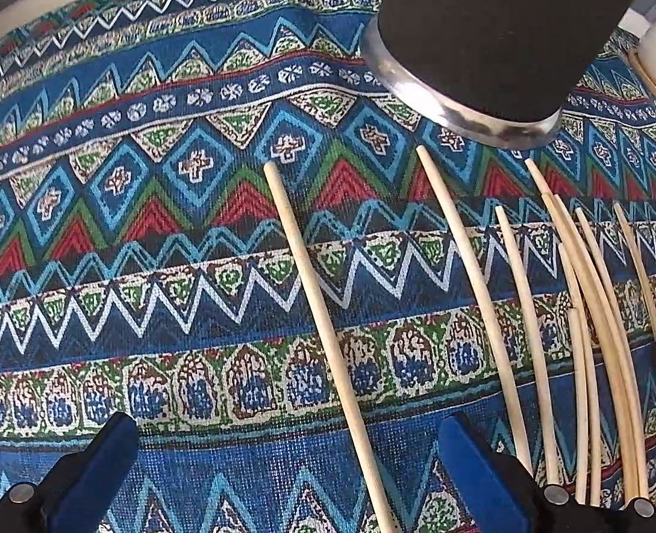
Which one is farther, camera-wise: the spot at column 419, row 102 or the spot at column 484, row 357? Answer: the spot at column 419, row 102
depth of the spot at column 340, row 302 Answer: around 12.7 centimetres
Along the viewing direction, how far away is the spot at column 259, row 124? Answer: around 15.1 centimetres
In terms of depth, which comes first from the camera: the spot at column 22, row 400 or the spot at column 81, row 100? Answer: the spot at column 22, row 400
How distant is the spot at column 81, row 100 from the spot at column 484, row 357? Answer: around 22.8 centimetres
Please tell me the depth of the spot at column 102, row 245 as seen from the camera. Answer: around 12.7 centimetres
Can you measure the spot at column 340, row 302 to the spot at column 419, row 102? Answer: around 10.3 centimetres
How far is the spot at column 102, row 245 to the spot at column 22, row 400? Answer: around 7.3 centimetres
